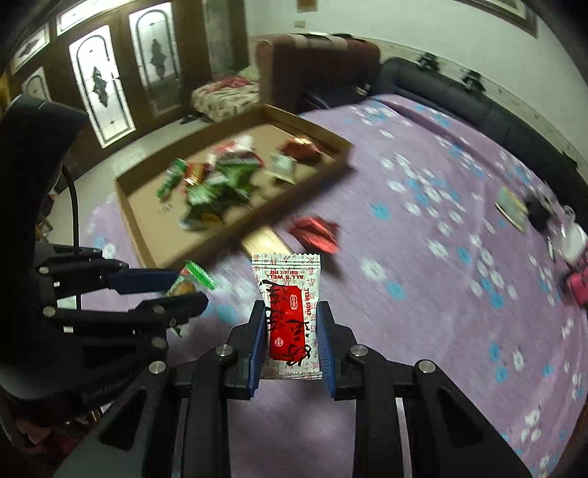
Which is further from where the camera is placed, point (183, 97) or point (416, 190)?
point (183, 97)

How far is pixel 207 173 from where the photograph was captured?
28.8 centimetres

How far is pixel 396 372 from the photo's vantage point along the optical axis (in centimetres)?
6.7

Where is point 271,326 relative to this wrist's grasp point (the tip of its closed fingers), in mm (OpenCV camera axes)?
(-11, 4, -17)

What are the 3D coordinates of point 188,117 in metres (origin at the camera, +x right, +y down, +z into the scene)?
(-1.283, -1.641, 2.266)

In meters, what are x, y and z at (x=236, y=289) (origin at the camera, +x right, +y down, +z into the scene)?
(-0.051, 0.037, 0.205)

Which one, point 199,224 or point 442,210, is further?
point 442,210

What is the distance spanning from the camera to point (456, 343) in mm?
164

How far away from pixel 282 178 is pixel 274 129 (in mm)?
157

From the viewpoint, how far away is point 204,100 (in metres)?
1.807

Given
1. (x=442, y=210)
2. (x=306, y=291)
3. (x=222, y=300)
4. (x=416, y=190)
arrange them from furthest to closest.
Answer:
1. (x=416, y=190)
2. (x=442, y=210)
3. (x=222, y=300)
4. (x=306, y=291)

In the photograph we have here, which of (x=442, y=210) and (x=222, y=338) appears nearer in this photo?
(x=222, y=338)

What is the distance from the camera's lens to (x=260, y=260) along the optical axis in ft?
0.413

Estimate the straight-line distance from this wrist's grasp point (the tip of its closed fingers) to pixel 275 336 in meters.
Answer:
0.023

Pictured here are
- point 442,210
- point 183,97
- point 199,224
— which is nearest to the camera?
point 199,224

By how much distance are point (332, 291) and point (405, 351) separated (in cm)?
8.9

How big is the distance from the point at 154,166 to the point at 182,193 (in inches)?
3.44

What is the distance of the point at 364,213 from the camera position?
260 mm

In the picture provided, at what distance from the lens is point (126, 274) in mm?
119

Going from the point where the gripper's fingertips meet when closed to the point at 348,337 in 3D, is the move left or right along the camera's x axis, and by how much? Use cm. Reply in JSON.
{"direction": "right", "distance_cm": 2.2}

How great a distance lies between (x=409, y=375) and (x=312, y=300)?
0.217 ft

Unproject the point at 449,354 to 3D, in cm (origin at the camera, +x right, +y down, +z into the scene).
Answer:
(15.0, 10.1, 16.0)

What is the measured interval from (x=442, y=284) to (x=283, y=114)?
350mm

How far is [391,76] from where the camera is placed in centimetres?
105.7

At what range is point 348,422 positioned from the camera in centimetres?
13.5

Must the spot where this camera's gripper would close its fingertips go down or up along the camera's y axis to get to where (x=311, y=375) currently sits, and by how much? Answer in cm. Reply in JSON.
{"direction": "down", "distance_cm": 3.2}

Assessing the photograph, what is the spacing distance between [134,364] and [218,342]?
11.5cm
